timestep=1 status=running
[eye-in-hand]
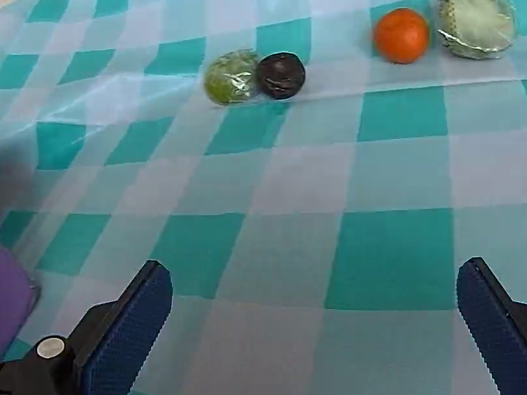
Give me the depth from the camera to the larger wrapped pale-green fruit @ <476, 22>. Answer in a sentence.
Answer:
Its depth is about 26.6 cm.
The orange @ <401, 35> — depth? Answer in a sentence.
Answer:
The orange @ <401, 35> sits about 28.5 cm away.
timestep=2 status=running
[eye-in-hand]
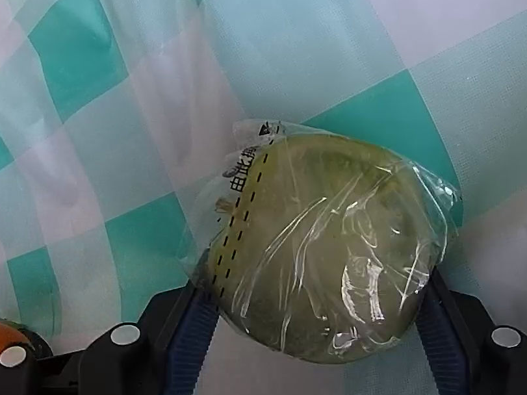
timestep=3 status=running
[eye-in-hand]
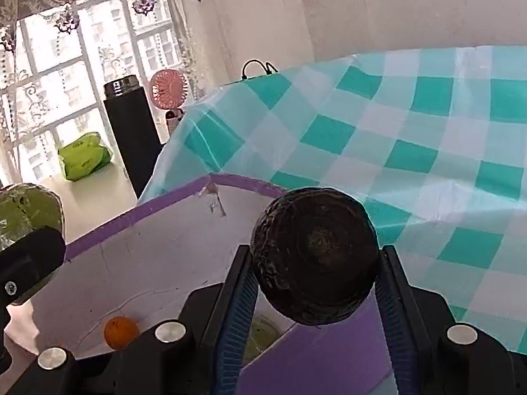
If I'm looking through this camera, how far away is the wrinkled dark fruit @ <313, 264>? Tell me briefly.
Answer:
10.8 cm from the camera.
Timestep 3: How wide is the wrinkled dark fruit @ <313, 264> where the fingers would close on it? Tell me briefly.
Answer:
3.7 cm or so.
